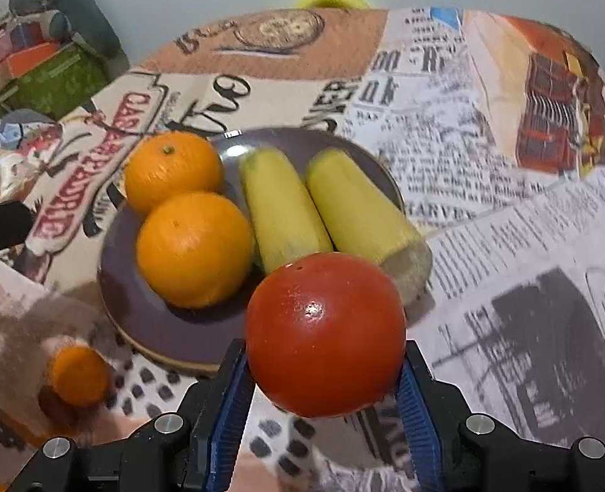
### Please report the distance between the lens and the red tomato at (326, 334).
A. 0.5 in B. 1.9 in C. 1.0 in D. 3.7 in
D

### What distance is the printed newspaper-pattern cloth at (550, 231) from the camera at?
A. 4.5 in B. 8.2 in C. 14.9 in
B

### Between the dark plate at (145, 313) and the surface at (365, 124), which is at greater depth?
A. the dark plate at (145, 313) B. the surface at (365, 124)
B

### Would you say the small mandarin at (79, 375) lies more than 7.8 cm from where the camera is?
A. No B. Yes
B

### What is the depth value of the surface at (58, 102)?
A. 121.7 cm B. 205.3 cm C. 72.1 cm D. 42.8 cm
A

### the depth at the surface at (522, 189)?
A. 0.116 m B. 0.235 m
B

